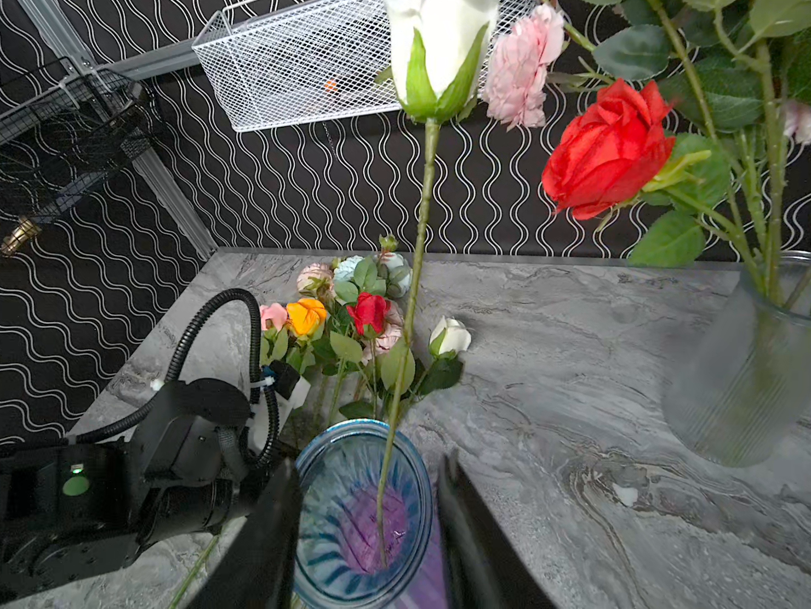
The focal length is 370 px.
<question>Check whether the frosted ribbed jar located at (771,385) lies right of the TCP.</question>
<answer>Yes</answer>
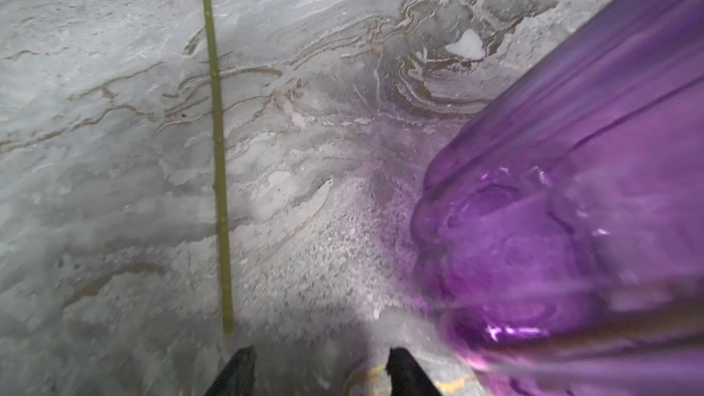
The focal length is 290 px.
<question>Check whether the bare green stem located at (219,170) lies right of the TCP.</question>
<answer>No</answer>
